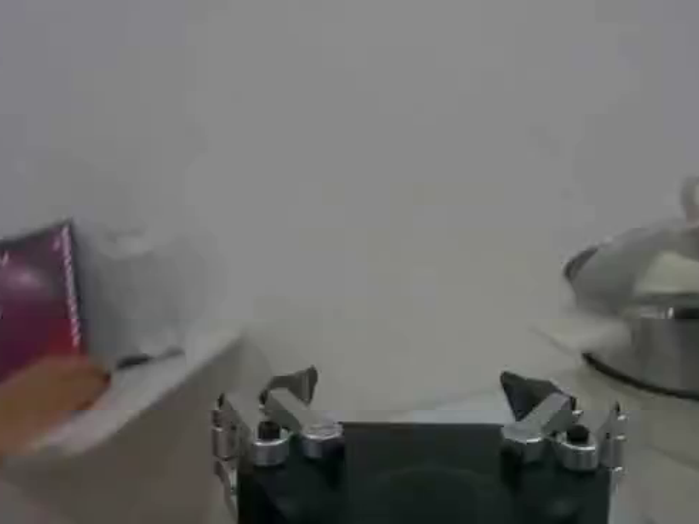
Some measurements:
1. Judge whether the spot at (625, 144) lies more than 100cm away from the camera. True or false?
False
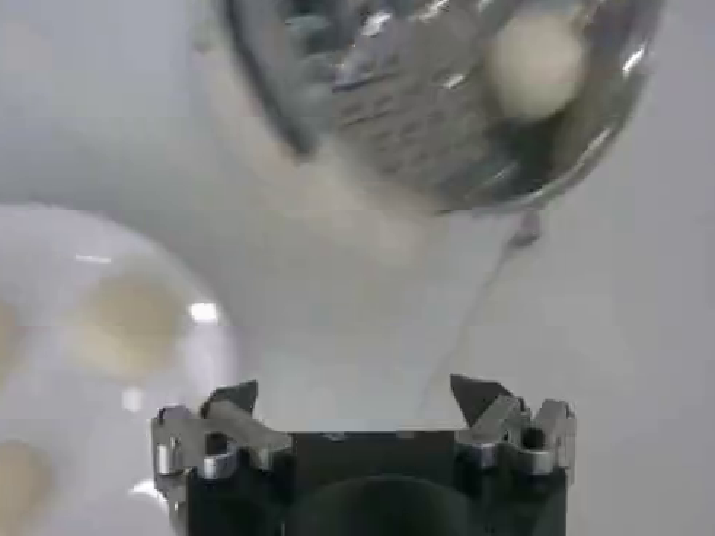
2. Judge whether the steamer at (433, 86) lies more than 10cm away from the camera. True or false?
True
